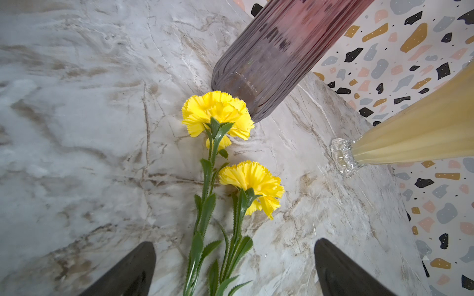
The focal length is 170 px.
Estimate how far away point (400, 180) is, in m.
0.607
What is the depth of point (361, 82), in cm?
52.1
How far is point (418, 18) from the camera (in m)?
0.374
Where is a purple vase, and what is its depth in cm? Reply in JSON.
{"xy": [277, 51], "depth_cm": 17.1}
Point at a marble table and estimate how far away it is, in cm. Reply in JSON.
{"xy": [77, 128], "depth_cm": 14.3}
